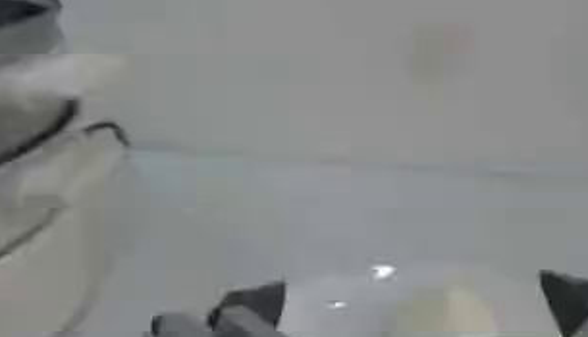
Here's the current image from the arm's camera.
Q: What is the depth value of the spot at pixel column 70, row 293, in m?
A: 0.437 metres.
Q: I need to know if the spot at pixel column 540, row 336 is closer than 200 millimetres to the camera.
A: No
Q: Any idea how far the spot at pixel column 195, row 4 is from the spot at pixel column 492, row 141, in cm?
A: Around 35.5 centimetres.
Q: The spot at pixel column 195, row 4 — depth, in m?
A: Somewhere near 0.687 metres.
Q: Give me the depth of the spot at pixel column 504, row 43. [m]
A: The spot at pixel column 504, row 43 sits about 0.630 metres away.
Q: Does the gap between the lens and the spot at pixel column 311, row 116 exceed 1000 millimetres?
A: No
